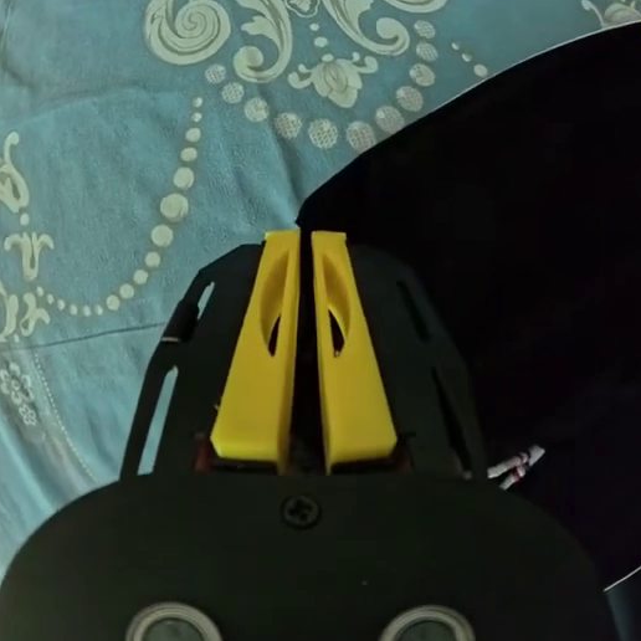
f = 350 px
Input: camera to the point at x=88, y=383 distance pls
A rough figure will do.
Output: Around 32 centimeters.
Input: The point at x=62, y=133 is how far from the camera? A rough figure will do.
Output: Roughly 28 centimeters from the viewpoint.
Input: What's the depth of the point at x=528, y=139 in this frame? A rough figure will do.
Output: I'd estimate 26 centimeters.
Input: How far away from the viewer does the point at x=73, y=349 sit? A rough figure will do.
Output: Around 32 centimeters.
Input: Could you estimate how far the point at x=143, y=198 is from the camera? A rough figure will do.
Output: Its depth is about 29 centimeters.
